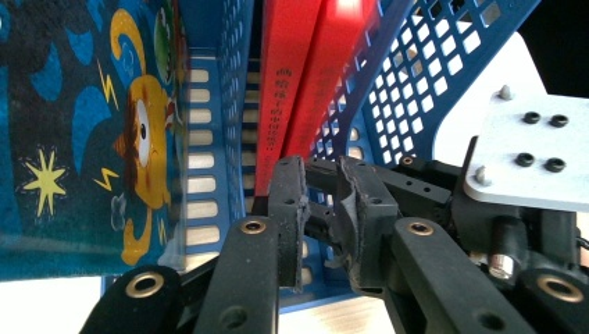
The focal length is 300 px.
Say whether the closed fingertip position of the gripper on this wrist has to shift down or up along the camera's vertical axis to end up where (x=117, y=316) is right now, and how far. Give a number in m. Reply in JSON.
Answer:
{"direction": "down", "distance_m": 0.018}

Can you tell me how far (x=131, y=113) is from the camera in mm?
146

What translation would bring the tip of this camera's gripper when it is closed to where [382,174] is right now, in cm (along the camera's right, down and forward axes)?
(4.3, -0.3, 6.5)

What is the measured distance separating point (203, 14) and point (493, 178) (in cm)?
27.7

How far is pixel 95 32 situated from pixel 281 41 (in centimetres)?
8.2

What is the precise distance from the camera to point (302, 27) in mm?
73

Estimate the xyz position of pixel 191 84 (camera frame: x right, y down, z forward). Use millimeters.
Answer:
(-107, -86, 314)

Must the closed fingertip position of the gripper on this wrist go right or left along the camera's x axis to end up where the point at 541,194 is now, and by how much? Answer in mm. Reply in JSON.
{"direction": "right", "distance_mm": 60}

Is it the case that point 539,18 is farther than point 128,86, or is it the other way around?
point 539,18

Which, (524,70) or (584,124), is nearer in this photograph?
(584,124)

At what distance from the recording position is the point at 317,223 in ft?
0.540

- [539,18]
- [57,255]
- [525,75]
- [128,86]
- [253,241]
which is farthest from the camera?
[539,18]

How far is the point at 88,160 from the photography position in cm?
10.5

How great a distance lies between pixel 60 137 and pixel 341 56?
8.7 cm

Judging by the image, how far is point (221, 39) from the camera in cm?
28.1

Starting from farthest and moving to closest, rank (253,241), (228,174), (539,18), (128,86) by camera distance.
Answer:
(539,18) > (228,174) > (128,86) > (253,241)

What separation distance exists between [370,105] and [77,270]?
1.013ft

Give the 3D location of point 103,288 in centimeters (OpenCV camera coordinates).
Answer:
(-10.7, 6.9, 16.8)

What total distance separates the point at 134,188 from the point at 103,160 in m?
0.034

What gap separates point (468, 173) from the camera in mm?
93

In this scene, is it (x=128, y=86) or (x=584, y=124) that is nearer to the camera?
(x=584, y=124)

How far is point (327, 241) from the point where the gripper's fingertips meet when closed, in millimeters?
62

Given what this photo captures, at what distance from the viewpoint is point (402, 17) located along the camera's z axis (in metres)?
0.163

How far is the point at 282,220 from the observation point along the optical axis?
0.256ft

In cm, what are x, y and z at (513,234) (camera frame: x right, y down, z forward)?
(6.8, 2.1, 9.2)

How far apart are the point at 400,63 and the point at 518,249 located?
258 millimetres

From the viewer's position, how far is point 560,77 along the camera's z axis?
107.7 cm
